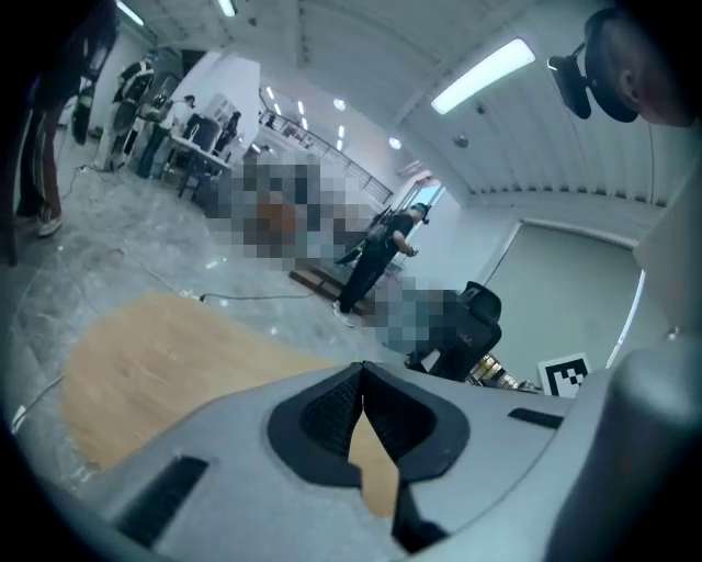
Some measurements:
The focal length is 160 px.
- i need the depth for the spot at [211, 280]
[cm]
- Somewhere near 106.6 cm.
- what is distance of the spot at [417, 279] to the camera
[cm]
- It's 293.0 cm away.
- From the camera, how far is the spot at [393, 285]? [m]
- I'd say 2.724 m.
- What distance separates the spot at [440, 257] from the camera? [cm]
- It's 266.9 cm away.
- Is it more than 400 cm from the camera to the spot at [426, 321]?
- no
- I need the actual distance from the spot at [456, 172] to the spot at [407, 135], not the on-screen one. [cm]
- They're about 105.8 cm apart.
